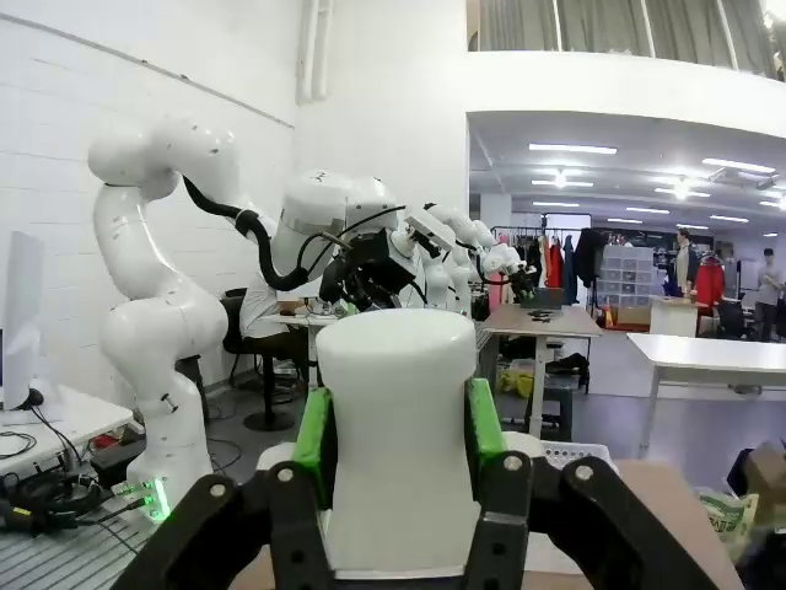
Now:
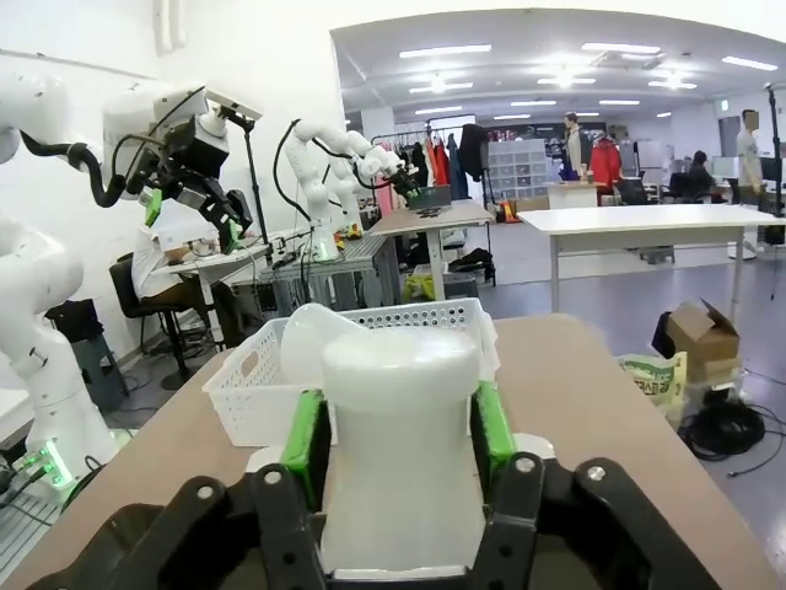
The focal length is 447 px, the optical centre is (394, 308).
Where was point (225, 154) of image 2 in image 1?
[411, 276]
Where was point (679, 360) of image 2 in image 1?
[750, 502]
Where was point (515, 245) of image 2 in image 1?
[611, 355]
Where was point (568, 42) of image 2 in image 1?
[689, 155]
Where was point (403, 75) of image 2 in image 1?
[528, 166]
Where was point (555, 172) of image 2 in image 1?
[659, 283]
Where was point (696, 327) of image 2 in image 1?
[771, 469]
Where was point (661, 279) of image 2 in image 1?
[747, 412]
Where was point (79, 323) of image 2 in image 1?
hidden
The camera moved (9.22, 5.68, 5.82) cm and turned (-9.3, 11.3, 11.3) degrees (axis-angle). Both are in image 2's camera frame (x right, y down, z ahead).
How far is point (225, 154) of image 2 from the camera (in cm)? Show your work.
In image 1: (411, 276)
Lens distortion: too large to triangulate
Estimated depth ≈ 46.9 cm
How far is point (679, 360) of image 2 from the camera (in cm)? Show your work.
In image 1: (750, 502)
Lens distortion: too large to triangulate
Estimated depth ≈ 139.8 cm
